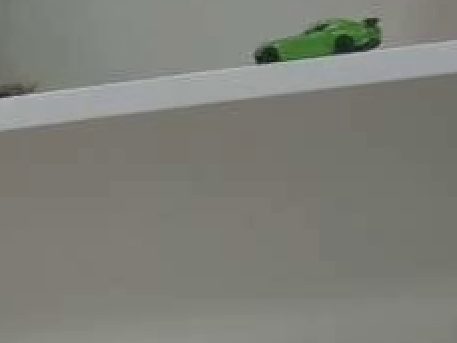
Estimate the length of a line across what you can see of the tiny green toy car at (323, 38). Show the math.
Actual size ≈ 7.4 cm
Endpoints: (261, 47), (378, 31)
Size in pixels = √((378 - 261)² + (47 - 31)²) = 118 px
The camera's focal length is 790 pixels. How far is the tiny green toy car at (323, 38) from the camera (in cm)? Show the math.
Depth = focal length · actual size / size in pixels = 790 · 7.4 / 118 = 49.5 cm
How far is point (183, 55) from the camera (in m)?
0.67
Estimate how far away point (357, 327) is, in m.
0.72
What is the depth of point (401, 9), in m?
0.67
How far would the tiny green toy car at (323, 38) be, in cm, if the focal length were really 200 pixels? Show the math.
Depth = focal length · actual size / size in pixels = 200 · 7.4 / 118 = 12.5 cm
